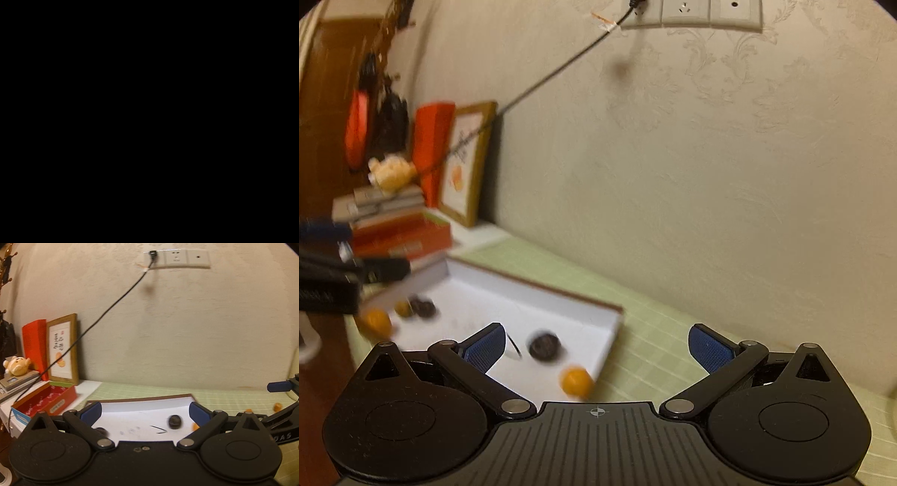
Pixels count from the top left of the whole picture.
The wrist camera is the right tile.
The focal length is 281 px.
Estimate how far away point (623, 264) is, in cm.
54.1
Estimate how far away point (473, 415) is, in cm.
5.1
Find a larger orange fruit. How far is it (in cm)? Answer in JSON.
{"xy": [375, 322], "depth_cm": 27.1}
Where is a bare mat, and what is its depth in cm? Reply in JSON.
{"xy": [657, 352], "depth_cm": 36.3}
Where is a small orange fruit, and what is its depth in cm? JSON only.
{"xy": [577, 381], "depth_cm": 26.8}
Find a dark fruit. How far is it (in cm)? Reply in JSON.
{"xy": [544, 347], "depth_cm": 31.4}
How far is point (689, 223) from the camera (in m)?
0.442
